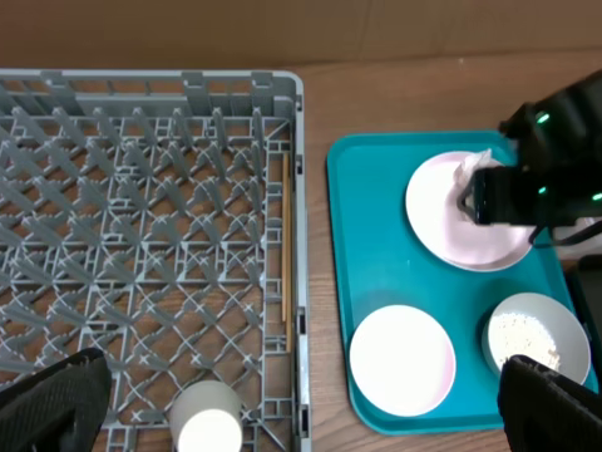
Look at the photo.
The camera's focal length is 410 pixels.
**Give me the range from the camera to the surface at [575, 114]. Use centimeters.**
33.3 centimeters.

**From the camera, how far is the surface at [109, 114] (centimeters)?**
Close to 60.6 centimeters.

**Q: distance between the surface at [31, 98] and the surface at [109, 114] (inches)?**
That's roughly 4.1 inches.

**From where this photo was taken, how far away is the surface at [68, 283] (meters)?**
Somewhere near 0.512 meters.

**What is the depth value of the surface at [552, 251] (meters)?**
0.553 meters or so.

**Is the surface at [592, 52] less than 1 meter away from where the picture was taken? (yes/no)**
Yes

